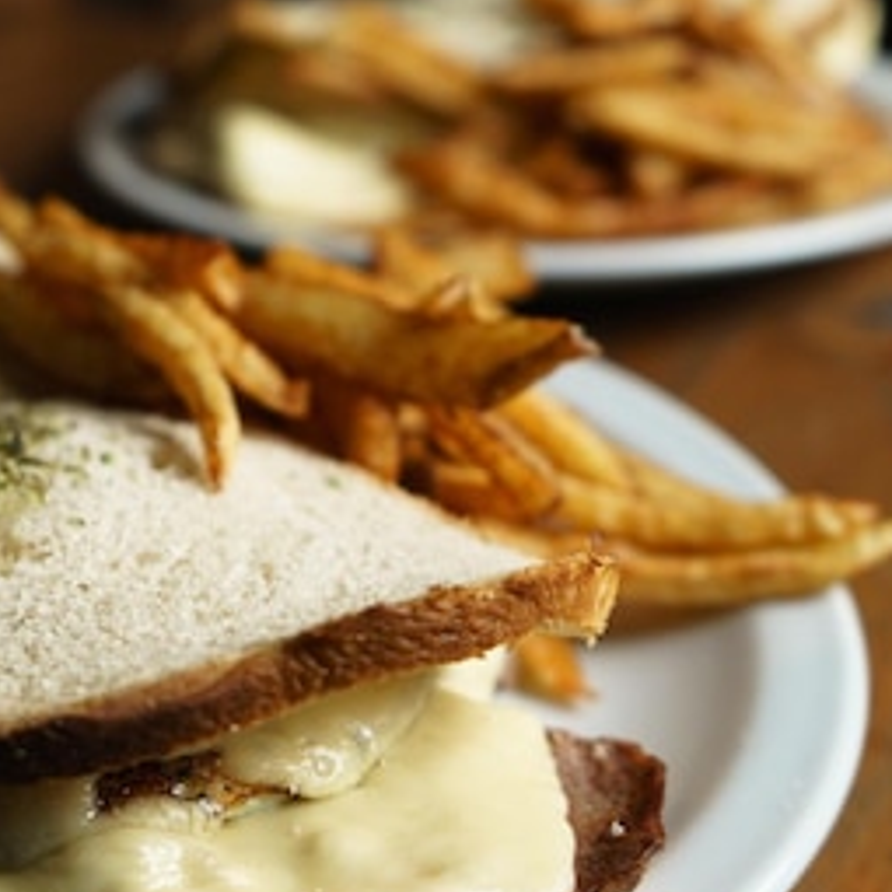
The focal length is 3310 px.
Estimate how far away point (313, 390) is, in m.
0.49
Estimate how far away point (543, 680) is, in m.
0.47
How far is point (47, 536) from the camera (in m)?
0.44
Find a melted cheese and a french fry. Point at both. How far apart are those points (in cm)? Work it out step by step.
Melted cheese: pixel (145, 883), depth: about 38.8 cm
French fry: pixel (404, 341), depth: about 47.4 cm
Offset across the image: about 7.6 cm
Depth offset = 47.4 - 38.8 = 8.6 cm
Distance = sqrt(offset across the image^2 + depth offset^2) = sqrt(7.6^2 + 8.6^2) = 11.5 cm
